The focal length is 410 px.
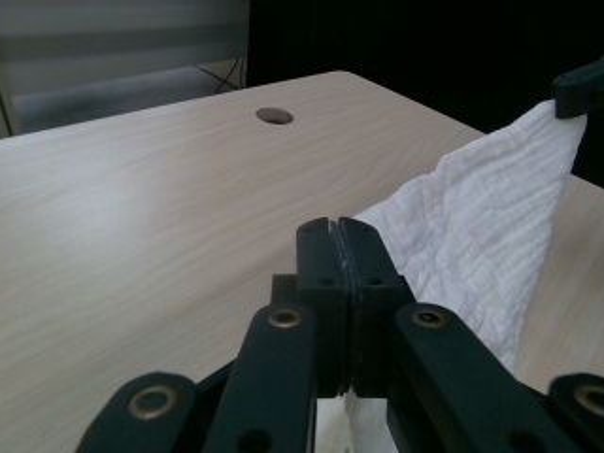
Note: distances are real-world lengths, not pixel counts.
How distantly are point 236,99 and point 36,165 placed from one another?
26.4cm

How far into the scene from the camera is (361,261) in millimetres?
82

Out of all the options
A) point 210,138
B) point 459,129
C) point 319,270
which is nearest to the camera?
point 319,270

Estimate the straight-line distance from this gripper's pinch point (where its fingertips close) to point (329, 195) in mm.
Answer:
296

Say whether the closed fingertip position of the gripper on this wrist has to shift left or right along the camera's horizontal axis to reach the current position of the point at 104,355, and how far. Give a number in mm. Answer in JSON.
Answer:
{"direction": "left", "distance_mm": 123}

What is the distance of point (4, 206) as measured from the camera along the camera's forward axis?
0.317 m

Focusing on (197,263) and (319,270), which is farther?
(197,263)

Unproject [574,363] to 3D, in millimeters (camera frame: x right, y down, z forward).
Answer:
(195, 98, 294)

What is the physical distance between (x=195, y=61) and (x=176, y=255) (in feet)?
5.142

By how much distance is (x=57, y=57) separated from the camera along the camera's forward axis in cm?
128.5

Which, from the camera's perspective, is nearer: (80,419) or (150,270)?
(80,419)

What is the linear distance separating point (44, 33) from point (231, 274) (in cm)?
132.8

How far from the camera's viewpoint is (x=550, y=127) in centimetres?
26.1

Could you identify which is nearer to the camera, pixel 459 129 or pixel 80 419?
pixel 80 419

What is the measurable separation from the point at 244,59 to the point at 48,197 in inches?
69.97

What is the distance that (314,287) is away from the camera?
0.245ft

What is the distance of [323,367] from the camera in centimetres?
7.6

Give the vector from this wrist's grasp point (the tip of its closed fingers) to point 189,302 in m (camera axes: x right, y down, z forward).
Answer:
(-0.084, 0.044, 0.164)

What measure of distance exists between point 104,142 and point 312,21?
3.575 feet

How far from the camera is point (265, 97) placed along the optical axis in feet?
1.855

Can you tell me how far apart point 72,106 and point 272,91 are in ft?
4.608

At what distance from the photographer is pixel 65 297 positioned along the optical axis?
0.861ft

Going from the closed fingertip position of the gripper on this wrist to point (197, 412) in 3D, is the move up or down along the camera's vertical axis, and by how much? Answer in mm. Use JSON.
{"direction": "down", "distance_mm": 18}

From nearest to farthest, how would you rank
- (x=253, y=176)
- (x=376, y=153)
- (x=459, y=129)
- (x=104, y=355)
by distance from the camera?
(x=104, y=355)
(x=253, y=176)
(x=376, y=153)
(x=459, y=129)

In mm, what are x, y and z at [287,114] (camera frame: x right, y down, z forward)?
(-19, -147, 537)

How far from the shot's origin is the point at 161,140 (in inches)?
17.05

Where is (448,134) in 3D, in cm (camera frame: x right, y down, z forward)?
(20.4, -12.8, 57.4)
